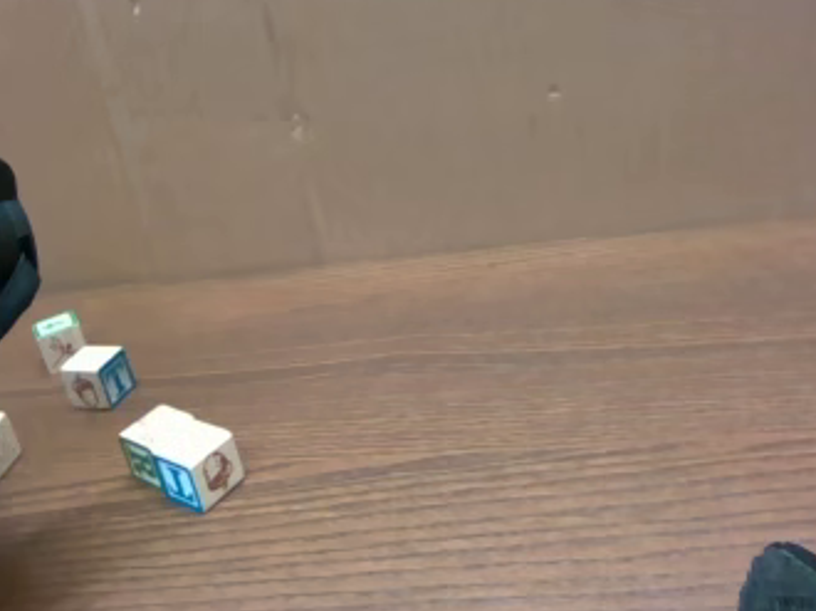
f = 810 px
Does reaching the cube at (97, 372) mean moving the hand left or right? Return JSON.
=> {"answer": "left"}
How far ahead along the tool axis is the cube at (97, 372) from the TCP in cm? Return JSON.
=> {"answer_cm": 36.3}
